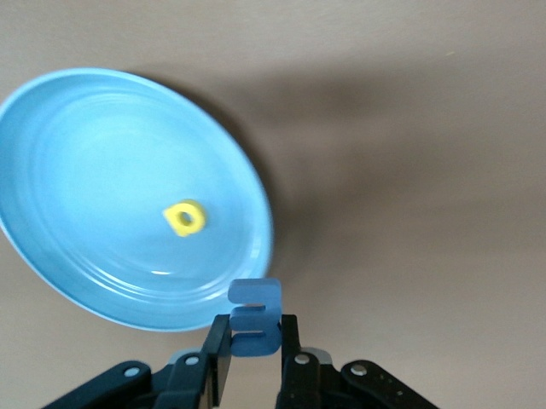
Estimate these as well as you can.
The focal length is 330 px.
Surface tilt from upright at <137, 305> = 57 deg
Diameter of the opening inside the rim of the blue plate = 18.6 cm
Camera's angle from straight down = 27 deg
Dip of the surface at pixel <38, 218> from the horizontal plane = 25 deg
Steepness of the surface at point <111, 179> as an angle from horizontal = 0 deg
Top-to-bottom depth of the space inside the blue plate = 2.0 cm
